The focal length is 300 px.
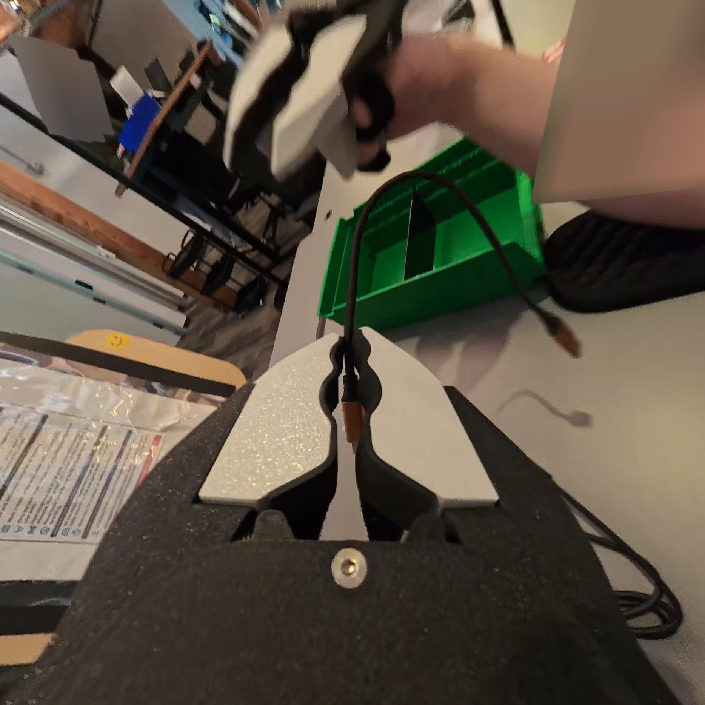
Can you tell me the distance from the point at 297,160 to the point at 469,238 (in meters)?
0.36

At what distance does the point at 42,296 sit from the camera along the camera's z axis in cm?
323.3

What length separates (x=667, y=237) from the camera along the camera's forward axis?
280 millimetres

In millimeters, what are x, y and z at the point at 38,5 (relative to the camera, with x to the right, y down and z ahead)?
(-3720, -4119, 3632)

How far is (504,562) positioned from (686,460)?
290 millimetres

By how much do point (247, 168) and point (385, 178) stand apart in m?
0.80

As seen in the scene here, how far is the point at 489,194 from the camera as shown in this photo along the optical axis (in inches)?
18.19

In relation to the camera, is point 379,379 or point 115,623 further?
point 379,379

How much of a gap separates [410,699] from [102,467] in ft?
1.47

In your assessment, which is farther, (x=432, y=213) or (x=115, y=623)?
(x=432, y=213)

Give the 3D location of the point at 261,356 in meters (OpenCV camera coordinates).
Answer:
(-0.697, 0.025, 2.325)

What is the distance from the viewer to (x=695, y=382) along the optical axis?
24.3 cm

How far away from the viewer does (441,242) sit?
49.5 centimetres

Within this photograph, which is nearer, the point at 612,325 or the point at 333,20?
the point at 333,20

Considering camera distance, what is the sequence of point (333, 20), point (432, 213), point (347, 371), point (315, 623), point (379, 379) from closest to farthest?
point (315, 623)
point (379, 379)
point (347, 371)
point (333, 20)
point (432, 213)

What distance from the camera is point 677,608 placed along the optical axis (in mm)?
192

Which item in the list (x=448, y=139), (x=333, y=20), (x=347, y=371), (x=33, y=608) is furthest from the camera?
(x=448, y=139)

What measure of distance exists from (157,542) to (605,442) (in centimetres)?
33.4

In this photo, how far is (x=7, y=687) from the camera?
3.18 metres

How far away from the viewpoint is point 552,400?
0.997 ft

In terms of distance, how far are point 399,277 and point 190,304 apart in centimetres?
460.6

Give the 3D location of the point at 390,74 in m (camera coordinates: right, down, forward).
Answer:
(0.025, -0.185, 0.203)

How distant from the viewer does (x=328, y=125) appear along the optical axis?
0.17 meters
